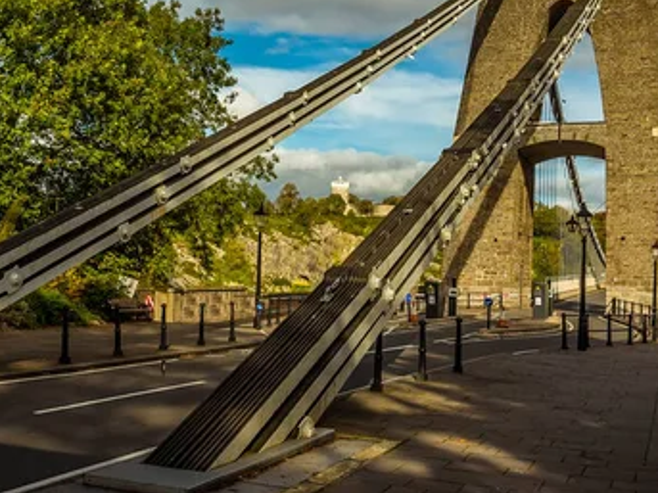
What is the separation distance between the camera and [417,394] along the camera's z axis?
40.8 ft

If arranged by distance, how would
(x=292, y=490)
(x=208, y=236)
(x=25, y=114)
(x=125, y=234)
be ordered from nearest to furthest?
(x=292, y=490)
(x=125, y=234)
(x=25, y=114)
(x=208, y=236)

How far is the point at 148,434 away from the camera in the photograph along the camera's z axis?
350 inches

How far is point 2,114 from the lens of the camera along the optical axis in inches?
774

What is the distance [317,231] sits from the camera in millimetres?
71386

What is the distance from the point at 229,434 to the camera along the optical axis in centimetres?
703

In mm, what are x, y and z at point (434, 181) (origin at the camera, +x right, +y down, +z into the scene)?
(1782, -1118, 14782)

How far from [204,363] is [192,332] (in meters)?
6.82

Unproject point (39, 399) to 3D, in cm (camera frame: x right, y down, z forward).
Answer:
(-372, 198, 1063)

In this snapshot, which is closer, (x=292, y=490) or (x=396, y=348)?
(x=292, y=490)

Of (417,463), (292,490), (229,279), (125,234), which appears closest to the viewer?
(292,490)

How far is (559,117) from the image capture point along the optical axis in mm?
47145

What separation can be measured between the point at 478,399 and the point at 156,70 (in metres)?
14.8

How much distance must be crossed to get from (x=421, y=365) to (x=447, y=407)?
2914mm

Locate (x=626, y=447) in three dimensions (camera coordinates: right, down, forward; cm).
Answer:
(300, 204, 906)

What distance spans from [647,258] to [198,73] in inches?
1022

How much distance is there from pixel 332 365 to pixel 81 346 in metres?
9.93

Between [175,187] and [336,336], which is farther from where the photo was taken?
[175,187]

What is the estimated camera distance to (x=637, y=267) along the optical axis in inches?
1745

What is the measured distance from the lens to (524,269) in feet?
157

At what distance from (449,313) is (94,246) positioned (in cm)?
2986

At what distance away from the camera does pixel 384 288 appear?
35.3ft

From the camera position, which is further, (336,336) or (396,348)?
(396,348)
